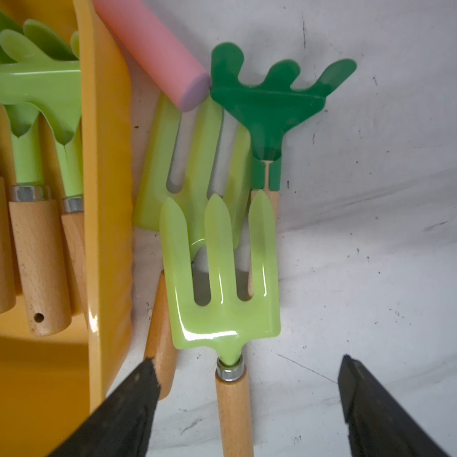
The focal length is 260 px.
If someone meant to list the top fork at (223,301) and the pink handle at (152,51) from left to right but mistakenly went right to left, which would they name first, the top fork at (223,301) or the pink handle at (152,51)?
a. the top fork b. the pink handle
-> a
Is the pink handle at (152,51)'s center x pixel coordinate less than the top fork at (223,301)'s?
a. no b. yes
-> b
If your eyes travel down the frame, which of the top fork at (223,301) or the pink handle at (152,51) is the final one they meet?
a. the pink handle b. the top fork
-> b
